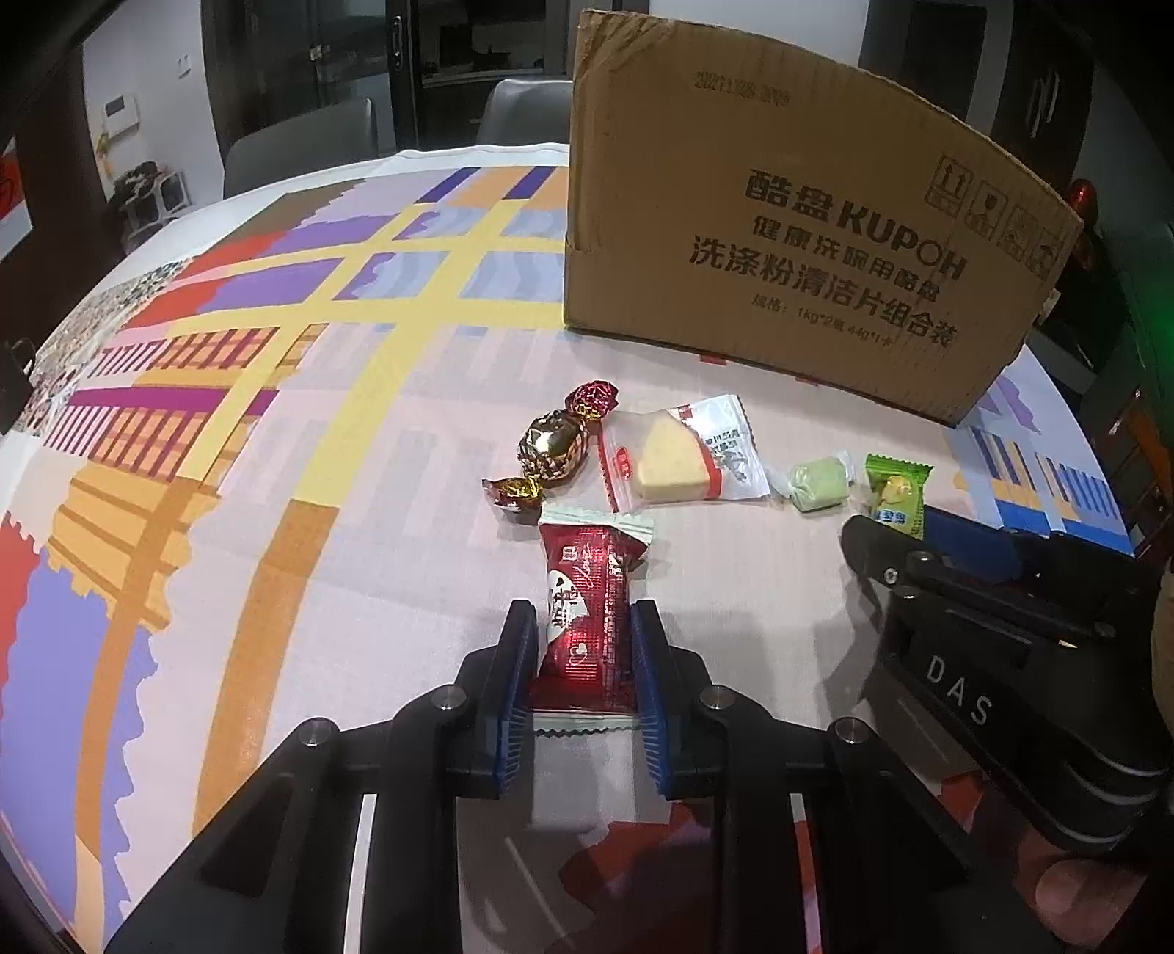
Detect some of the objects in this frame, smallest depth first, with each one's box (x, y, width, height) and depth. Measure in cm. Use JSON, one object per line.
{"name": "gold wrapped candy", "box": [483, 380, 135, 132], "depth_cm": 14.6}
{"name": "pale green wrapped candy", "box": [778, 452, 75, 60], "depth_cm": 15.1}

